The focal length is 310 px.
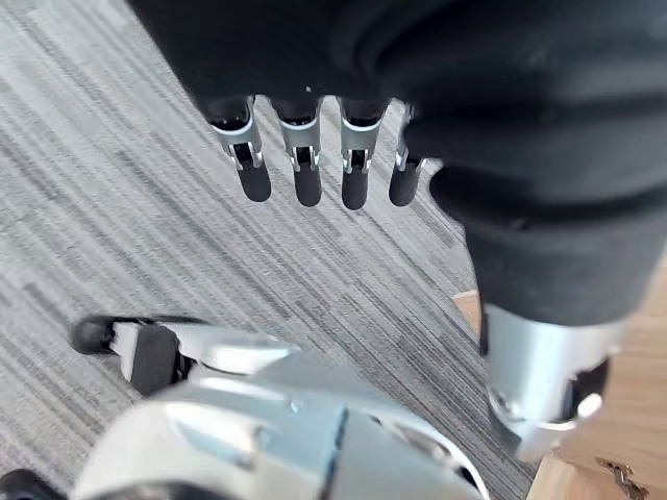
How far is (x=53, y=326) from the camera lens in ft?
1.577

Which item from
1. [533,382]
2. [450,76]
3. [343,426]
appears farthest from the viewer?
[343,426]

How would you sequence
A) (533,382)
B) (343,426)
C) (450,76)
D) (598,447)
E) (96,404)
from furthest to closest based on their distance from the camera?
(598,447), (96,404), (343,426), (533,382), (450,76)

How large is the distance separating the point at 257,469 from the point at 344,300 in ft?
1.861

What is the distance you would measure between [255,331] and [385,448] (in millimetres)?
511

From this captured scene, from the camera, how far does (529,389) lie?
7.4 centimetres

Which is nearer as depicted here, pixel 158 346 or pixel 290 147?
pixel 290 147

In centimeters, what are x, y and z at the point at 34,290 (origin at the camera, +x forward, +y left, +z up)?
(48.5, 47.4, -4.7)

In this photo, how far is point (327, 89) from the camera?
62 millimetres

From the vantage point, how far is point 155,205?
1.885ft

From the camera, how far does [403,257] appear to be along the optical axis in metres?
0.737

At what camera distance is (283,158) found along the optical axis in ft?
2.259

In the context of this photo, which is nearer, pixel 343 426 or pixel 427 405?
pixel 343 426

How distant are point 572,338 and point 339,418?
0.083m

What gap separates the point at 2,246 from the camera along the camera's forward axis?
48.3cm

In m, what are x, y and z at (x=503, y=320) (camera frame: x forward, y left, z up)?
(0.068, -0.034, -0.013)

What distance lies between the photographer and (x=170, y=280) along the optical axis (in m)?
0.554

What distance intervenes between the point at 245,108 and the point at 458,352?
2.422 ft

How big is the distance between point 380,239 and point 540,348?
665 mm

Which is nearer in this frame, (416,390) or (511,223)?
(511,223)

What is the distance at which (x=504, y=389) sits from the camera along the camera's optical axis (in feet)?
0.254

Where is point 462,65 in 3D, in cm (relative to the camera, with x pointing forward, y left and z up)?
(4.3, -1.6, 2.6)

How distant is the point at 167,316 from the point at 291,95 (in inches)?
22.48
